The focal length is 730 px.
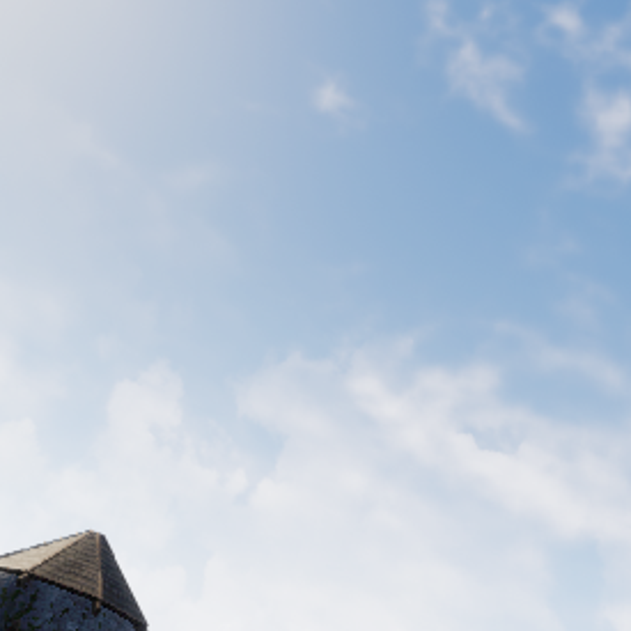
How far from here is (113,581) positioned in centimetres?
2853

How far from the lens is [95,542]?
2955 cm

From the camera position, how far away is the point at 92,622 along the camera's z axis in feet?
88.5

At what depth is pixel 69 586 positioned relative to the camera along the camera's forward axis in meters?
26.7

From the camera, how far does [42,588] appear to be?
26794 millimetres

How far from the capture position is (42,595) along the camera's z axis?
1051 inches

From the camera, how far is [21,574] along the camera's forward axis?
26865 mm
